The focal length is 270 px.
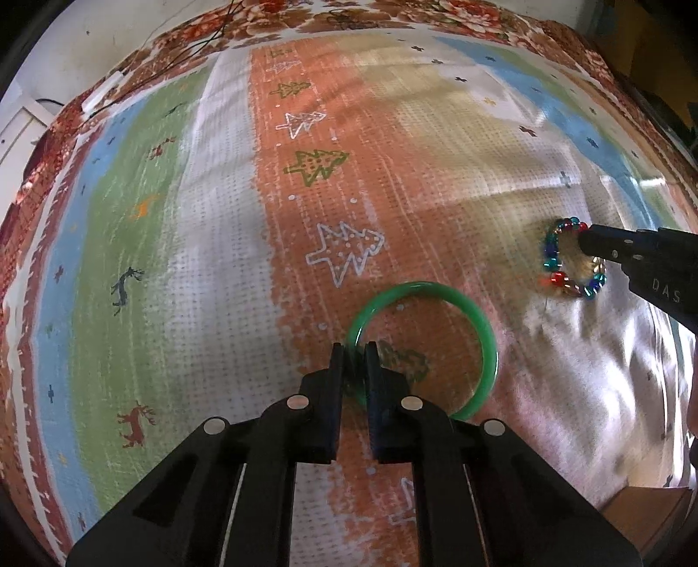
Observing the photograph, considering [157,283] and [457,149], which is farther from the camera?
[457,149]

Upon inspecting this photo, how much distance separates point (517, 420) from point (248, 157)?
0.234m

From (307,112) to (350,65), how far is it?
118mm

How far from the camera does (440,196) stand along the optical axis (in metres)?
0.149

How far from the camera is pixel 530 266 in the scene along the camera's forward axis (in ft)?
0.431

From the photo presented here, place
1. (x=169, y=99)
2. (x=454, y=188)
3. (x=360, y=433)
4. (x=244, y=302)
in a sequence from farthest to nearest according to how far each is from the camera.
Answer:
(x=169, y=99) > (x=454, y=188) > (x=244, y=302) > (x=360, y=433)

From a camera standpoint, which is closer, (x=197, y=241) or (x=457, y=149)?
(x=197, y=241)

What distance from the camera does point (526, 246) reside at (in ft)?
0.446

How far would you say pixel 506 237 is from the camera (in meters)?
0.138

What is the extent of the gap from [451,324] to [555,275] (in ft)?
0.254

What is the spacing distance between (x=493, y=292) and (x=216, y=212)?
0.169 metres

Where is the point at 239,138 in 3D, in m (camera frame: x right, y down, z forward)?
(-0.093, -0.122, 0.179)

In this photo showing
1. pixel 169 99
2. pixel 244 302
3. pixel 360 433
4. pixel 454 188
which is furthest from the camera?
pixel 169 99

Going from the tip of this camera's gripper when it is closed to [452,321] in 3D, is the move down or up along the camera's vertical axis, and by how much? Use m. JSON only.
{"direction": "up", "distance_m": 0.018}

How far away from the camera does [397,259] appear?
0.136 metres

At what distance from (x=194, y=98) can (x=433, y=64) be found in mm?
294

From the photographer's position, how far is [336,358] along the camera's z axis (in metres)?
0.104

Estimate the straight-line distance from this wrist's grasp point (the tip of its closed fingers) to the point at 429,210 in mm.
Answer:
92

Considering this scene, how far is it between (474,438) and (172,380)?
0.133m

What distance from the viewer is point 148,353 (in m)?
0.111

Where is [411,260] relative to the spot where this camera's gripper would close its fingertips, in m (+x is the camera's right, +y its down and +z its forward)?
(0.030, -0.049, 0.005)

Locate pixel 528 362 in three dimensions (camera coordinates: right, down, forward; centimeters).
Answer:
(8.9, 3.8, 11.2)

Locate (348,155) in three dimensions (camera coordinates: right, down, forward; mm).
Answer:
(-3, -89, 165)

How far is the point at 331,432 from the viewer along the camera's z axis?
0.224 ft

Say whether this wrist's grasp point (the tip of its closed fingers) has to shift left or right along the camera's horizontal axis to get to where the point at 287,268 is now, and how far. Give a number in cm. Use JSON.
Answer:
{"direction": "left", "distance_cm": 3.3}

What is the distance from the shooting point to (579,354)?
11.0 centimetres

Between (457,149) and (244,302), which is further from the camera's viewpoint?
(457,149)
